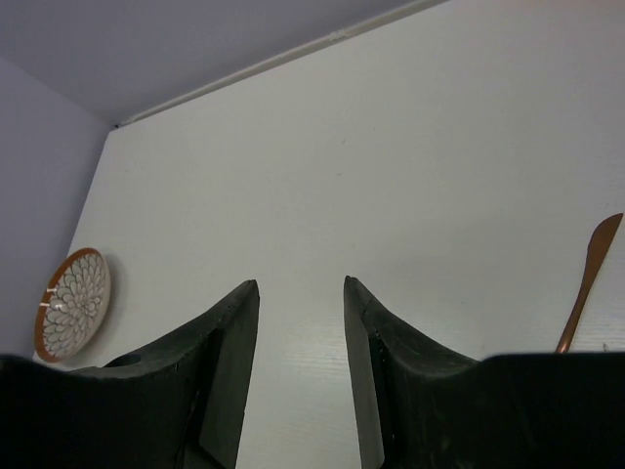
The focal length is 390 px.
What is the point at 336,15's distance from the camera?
1.934 ft

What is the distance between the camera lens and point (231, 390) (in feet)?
0.32

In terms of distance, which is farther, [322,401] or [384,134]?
[384,134]

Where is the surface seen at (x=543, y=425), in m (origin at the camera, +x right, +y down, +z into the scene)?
(0.018, 0.015, 0.030)

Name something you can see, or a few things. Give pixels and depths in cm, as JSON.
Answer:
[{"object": "plate", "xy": [73, 303], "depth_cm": 70.1}, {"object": "knife", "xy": [586, 283], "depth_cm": 31.7}]

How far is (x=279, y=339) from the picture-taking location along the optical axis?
45.3 centimetres

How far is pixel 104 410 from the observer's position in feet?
0.15

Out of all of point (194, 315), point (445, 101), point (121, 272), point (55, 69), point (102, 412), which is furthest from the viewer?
point (55, 69)

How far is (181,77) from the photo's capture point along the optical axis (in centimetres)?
76.8

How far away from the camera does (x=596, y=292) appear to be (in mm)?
312

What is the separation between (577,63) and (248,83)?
1.625ft

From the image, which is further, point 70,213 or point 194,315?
point 70,213

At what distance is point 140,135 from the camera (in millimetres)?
826

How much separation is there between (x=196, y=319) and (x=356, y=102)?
0.48 metres

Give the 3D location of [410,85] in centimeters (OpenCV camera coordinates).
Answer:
(12.3, -19.4, 49.1)

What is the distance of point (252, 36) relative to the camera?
648mm

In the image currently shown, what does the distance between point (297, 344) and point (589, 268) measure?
29.3cm

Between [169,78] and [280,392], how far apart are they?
0.66 m
